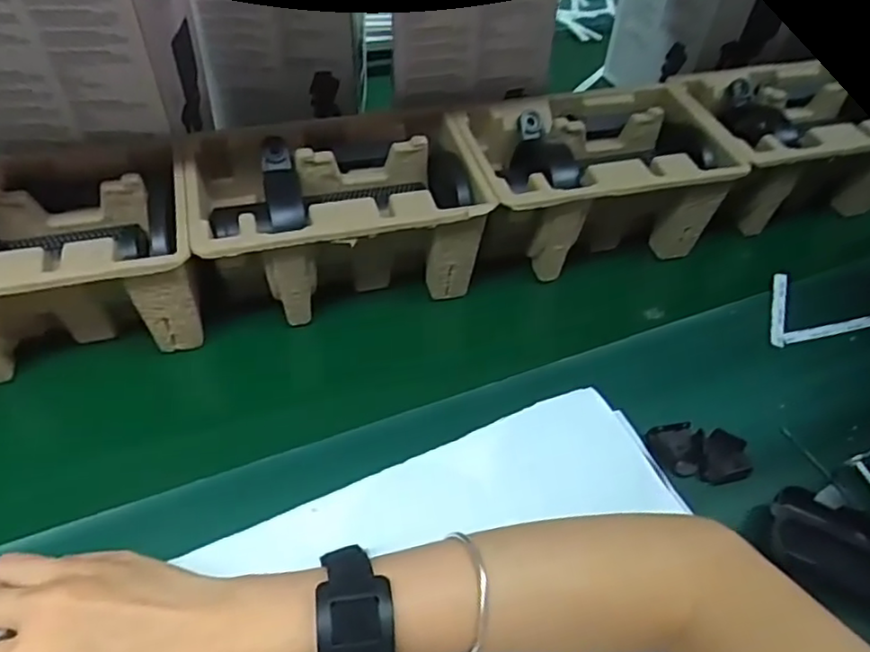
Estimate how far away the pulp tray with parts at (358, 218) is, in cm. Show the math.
Endpoints: (188, 236), (497, 199)
Real span ≈ 26.1 cm
Span in the image = √((497 − 188)² + (236 − 199)²) = 311 px
Focal length ≈ 640 px
Depth = focal length × real span / span in the image = 640 × 26.1 / 311 = 53.7 cm
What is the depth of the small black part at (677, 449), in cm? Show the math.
Endpoints: (644, 439), (703, 439)
Real span ≈ 4.3 cm
Span in the image = 703 − 644 = 59 px
Depth = focal length × real span / span in the image = 640 × 4.3 / 59 = 46.6 cm
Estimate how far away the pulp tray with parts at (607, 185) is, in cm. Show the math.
Endpoints: (490, 215), (749, 168)
Real span ≈ 24.3 cm
Span in the image = √((749 − 490)² + (215 − 168)²) = 263 px
Depth = focal length × real span / span in the image = 640 × 24.3 / 263 = 59.1 cm
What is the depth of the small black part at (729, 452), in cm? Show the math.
Endpoints: (718, 427), (718, 485)
Real span ≈ 4.2 cm
Span in the image = 485 − 427 = 58 px
Depth = focal length × real span / span in the image = 640 × 4.2 / 58 = 46.3 cm
